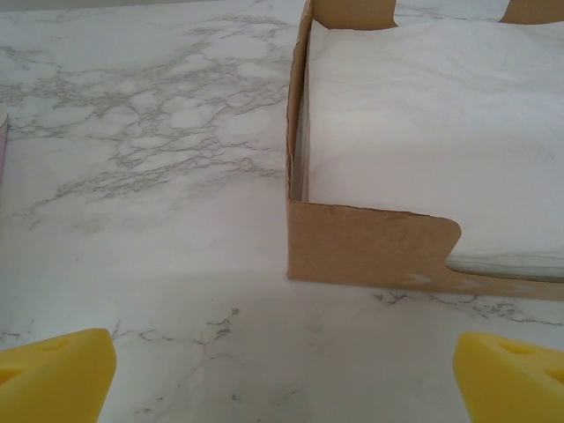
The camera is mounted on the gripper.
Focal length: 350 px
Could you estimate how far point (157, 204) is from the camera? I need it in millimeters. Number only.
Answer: 199
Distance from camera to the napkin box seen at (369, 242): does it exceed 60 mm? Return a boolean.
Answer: True
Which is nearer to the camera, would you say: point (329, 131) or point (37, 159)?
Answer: point (329, 131)
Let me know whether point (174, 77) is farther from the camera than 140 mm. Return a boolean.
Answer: True
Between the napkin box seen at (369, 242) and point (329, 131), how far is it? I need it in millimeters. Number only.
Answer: 73
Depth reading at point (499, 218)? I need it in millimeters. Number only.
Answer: 149
